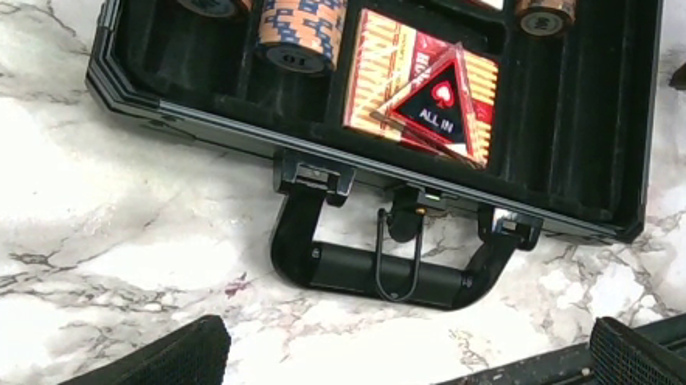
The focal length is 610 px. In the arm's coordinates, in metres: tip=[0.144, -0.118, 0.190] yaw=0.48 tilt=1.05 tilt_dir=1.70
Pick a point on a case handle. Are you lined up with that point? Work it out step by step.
Case handle: at (328, 267)
Going straight down, the gripper lands at: (230, 314)
Gap right in the image ≈ 0.044 m
Gap up in the image ≈ 0.023 m
Image right, in the arm's axes = (cos(yaw), sin(yaw)) = (cos(0.48), sin(0.48)) = (0.887, 0.462)
Image up, in the arm's axes = (-sin(yaw), cos(yaw)) = (-0.462, 0.887)
Move = gap right × image right + gap up × image up = 0.044 × (0.887, 0.462) + 0.023 × (-0.462, 0.887) = (0.028, 0.041) m
Target = tip + move = (0.144, -0.118) + (0.028, 0.041) = (0.172, -0.077) m
Length of the move = √(0.028² + 0.041²) = 0.050 m
Lined up (within 0.02 m)? 0.050 ≥ 0.02, so no
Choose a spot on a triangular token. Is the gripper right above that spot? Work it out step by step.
Triangular token: at (432, 109)
Going straight down, the gripper lands at: (230, 314)
Gap right in the image ≈ 0.095 m
Gap up in the image ≈ 0.111 m
Image right, in the arm's axes = (cos(yaw), sin(yaw)) = (cos(0.48), sin(0.48)) = (0.887, 0.462)
Image up, in the arm's axes = (-sin(yaw), cos(yaw)) = (-0.462, 0.887)
Move = gap right × image right + gap up × image up = 0.095 × (0.887, 0.462) + 0.111 × (-0.462, 0.887) = (0.033, 0.142) m
Target = tip + move = (0.144, -0.118) + (0.033, 0.142) = (0.177, 0.024) m
Length of the move = √(0.033² + 0.142²) = 0.146 m
Lined up (within 0.02 m)? 0.146 ≥ 0.02, so no
